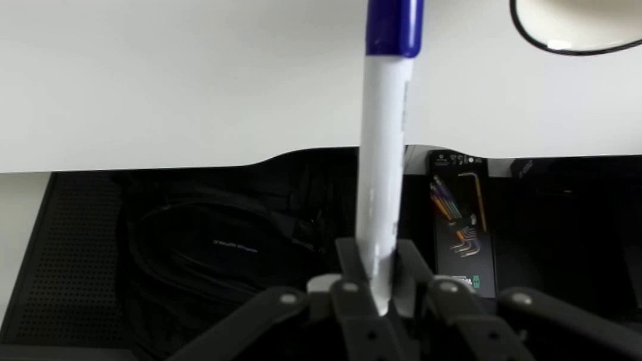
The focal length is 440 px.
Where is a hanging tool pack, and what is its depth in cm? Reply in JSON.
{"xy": [463, 239], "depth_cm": 71.5}
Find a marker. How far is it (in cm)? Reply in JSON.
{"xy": [383, 132], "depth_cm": 14.1}
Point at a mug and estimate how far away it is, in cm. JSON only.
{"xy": [588, 24], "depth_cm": 21.1}
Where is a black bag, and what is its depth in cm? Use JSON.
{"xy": [212, 251], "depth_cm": 57.6}
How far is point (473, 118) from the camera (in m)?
0.398
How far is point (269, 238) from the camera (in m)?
0.630
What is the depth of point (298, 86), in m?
0.370
